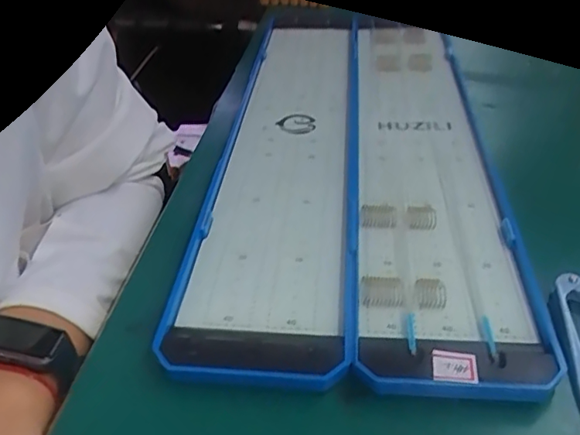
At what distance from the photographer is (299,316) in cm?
26.2

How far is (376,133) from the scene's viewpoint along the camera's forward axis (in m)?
0.405

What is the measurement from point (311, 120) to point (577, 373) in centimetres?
25.7

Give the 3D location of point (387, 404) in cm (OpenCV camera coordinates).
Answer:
(4.1, 7.9, 22.7)

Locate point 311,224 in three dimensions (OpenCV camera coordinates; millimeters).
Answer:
(13, 4, 320)

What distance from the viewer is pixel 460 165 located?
36.6 centimetres

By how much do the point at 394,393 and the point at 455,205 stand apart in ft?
0.472

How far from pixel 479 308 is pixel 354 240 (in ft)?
0.253

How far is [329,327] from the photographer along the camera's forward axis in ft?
0.830

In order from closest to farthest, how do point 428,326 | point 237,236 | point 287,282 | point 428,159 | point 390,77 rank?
point 428,326
point 287,282
point 237,236
point 428,159
point 390,77

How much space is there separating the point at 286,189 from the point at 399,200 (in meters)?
0.072

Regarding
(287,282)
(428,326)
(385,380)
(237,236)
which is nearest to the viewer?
(385,380)

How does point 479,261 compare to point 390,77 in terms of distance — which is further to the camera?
point 390,77

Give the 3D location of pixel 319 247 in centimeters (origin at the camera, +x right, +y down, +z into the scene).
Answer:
(1.7, 1.7, 30.2)

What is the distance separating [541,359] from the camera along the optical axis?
228 millimetres

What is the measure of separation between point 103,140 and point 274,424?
20.3 cm

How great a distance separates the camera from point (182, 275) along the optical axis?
283 millimetres

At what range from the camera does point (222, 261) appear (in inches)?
11.77

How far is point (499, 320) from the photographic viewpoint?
0.813ft

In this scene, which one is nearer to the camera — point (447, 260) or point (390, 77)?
point (447, 260)

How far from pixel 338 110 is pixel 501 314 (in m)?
0.235

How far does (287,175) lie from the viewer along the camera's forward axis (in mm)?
362

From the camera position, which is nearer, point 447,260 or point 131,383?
point 131,383
